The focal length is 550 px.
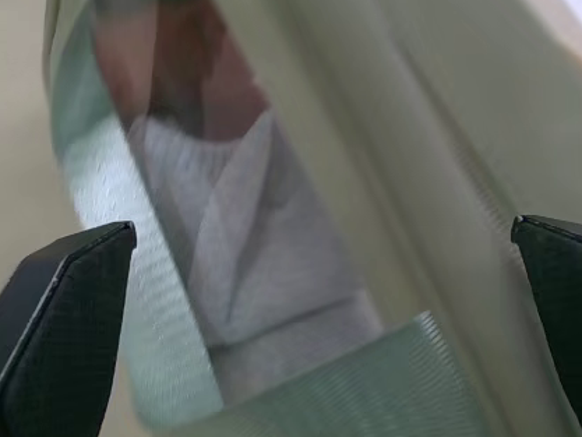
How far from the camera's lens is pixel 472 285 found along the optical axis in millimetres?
89

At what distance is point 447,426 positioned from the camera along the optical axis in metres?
0.085

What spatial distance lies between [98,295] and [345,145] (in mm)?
48

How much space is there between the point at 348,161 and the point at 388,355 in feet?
0.111

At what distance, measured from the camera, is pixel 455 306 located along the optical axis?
0.087m

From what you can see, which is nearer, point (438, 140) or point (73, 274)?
point (73, 274)

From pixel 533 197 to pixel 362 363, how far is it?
0.159ft

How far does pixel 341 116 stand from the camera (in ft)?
0.318

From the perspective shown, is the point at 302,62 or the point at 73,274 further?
the point at 302,62

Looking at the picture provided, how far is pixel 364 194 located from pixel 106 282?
46 millimetres

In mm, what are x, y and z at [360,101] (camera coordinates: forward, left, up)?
(96, -12, 20)

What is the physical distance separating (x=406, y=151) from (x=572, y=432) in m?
0.051

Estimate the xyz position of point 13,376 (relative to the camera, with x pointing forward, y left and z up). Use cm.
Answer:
(5.8, 3.0, -1.7)

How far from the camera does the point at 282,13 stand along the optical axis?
0.329 ft

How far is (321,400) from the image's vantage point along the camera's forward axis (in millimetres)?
95

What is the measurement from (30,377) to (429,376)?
0.056 meters

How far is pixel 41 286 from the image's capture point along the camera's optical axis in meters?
0.069

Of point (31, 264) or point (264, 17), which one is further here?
point (264, 17)

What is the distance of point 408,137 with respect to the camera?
97mm

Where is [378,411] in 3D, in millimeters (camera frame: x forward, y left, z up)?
(90, -14, -31)

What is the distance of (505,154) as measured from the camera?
10.9 centimetres
